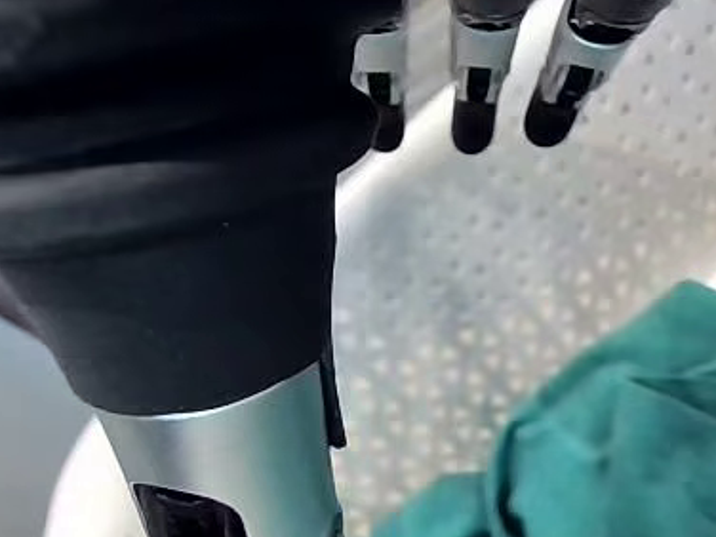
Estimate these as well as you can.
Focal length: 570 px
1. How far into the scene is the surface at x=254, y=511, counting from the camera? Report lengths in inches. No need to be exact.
3 in.
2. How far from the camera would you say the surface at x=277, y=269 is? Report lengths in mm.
Its depth is about 61 mm.
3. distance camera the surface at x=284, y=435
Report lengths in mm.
68 mm from the camera.
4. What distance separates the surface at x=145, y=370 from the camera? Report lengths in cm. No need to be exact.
That's 6 cm.
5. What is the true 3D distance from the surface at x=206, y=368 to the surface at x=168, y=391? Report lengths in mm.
Estimated: 5 mm.
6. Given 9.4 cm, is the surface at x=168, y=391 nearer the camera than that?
yes
